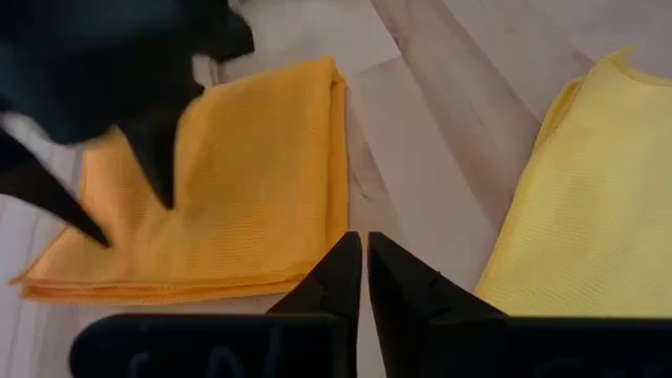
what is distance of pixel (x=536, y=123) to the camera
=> 188 millimeters
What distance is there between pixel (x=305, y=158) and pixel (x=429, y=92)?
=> 90 millimeters
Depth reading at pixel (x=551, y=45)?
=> 209 millimeters
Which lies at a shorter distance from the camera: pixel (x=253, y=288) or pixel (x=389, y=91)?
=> pixel (x=253, y=288)
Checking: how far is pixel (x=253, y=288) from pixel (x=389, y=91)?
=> 148 millimeters
